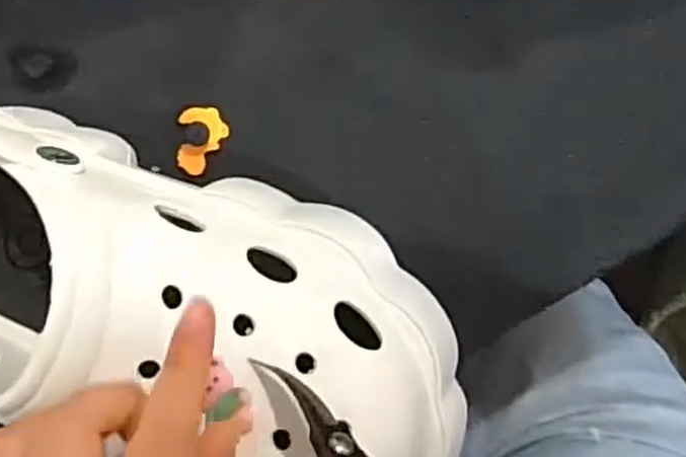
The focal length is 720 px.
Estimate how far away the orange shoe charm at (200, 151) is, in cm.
34.7
